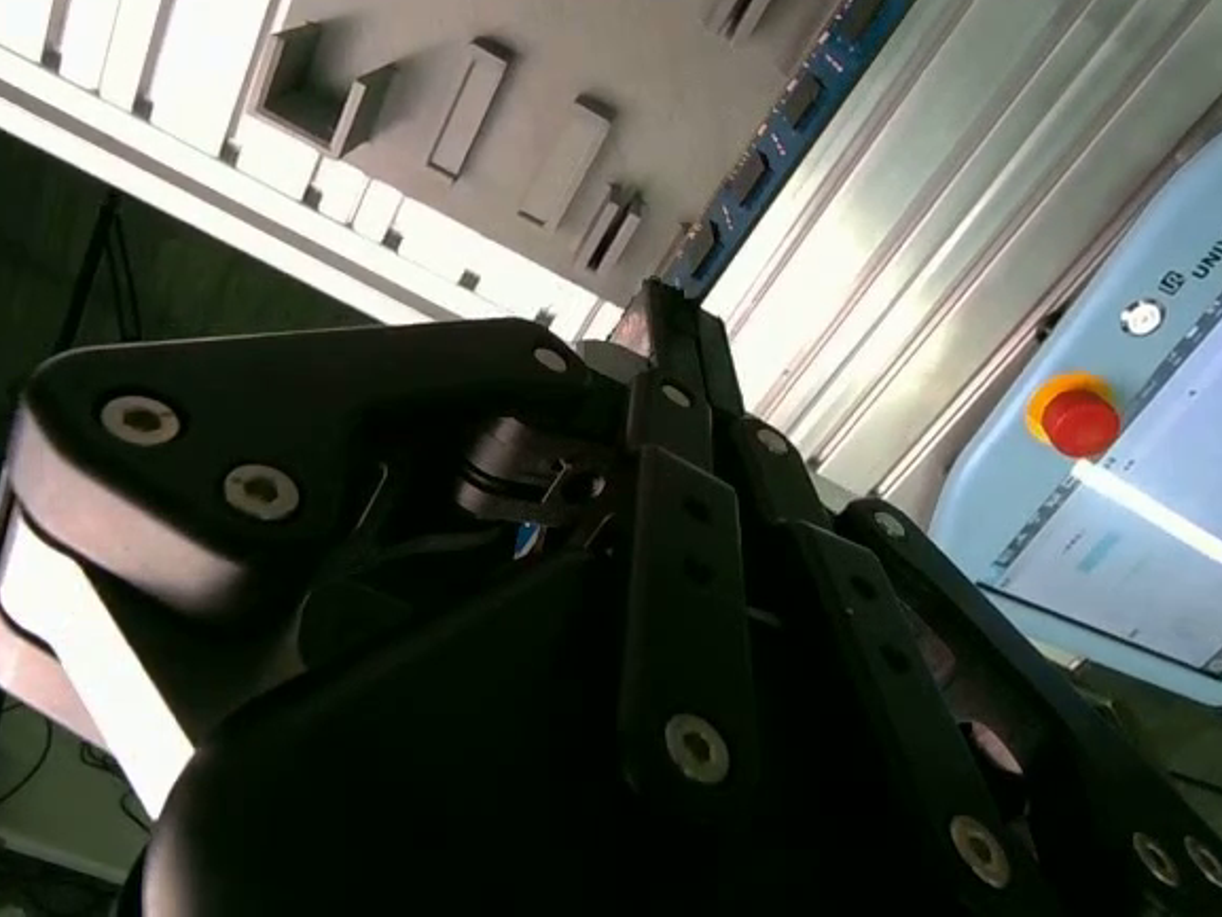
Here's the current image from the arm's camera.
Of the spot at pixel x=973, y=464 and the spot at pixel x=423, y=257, the spot at pixel x=423, y=257 is lower.
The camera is 37.1 cm above the work surface.
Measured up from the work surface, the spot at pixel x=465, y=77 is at 1.9 cm.
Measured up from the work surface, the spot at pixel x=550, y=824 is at 33.3 cm.
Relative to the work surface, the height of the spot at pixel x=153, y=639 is 32.3 cm.
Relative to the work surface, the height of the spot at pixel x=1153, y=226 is 3.4 cm.
